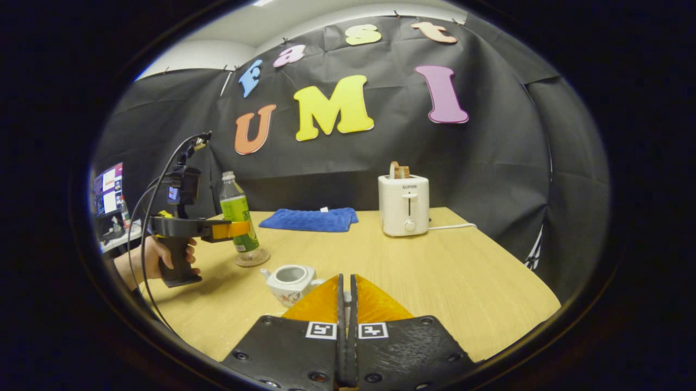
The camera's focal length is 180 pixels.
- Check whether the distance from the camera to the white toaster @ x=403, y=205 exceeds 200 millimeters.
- Yes.
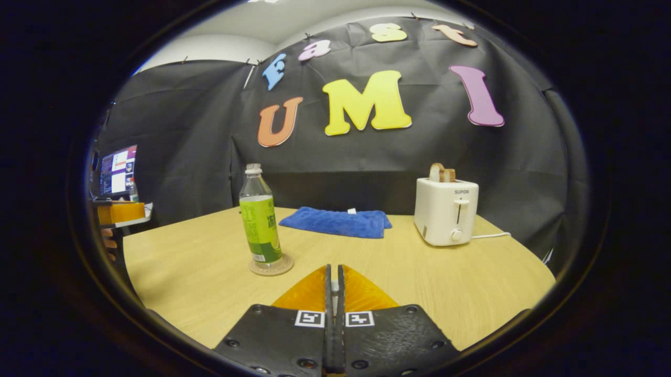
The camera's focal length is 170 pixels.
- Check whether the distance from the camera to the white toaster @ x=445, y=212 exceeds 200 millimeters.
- Yes.
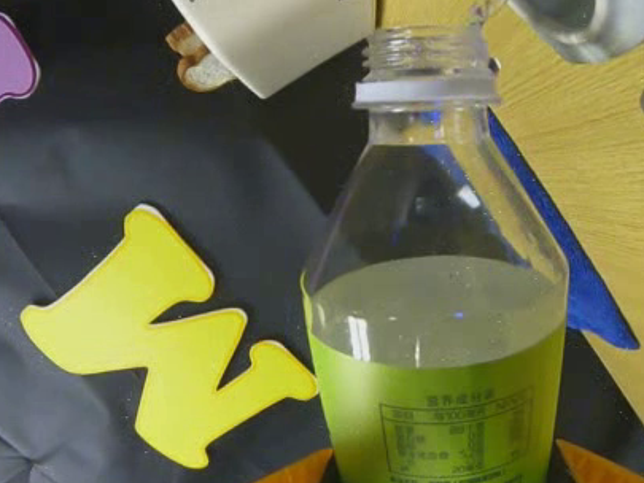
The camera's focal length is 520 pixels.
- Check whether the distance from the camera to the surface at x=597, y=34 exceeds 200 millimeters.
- No.
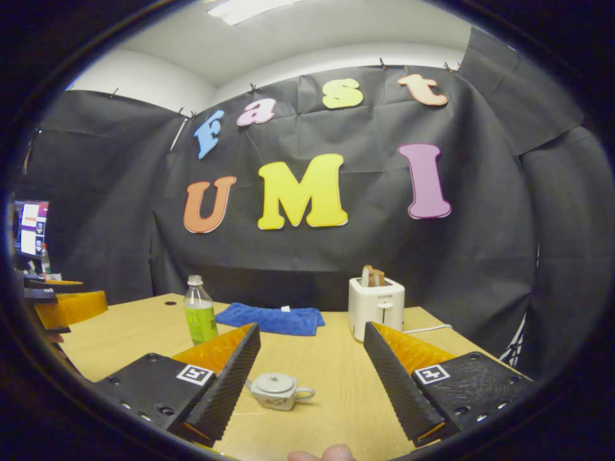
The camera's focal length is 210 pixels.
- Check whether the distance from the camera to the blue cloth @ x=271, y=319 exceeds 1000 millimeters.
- No.
